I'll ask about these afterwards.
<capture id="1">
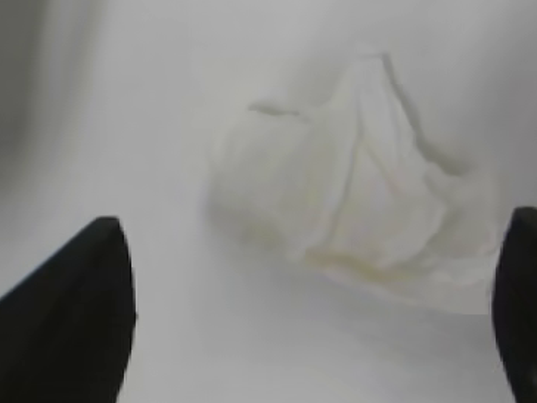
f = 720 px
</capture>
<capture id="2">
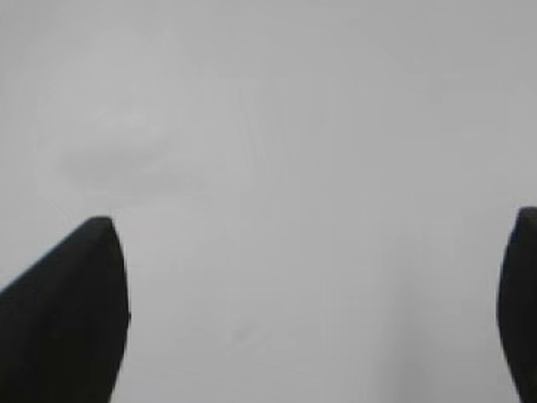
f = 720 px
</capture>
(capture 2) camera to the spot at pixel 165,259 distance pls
Depth: 13.0 inches.

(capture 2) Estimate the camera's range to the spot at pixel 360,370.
Looks like 12.4 inches.

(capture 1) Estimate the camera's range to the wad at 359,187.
Roughly 6.5 inches from the viewpoint.

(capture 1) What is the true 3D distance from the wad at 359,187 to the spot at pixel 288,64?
approx 1.3 inches

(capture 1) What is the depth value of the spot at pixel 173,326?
About 7.5 inches from the camera.

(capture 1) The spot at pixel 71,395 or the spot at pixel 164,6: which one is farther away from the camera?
Probably the spot at pixel 164,6.

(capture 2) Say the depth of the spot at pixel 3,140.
It's 13.5 inches away.

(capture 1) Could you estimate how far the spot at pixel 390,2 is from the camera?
Around 5.7 inches.

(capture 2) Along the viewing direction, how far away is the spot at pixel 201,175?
The camera is 13.1 inches from the spot at pixel 201,175.

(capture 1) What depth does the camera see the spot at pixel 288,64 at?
It's about 6.1 inches away.

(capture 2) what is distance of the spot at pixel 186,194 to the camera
I'd estimate 13.1 inches.

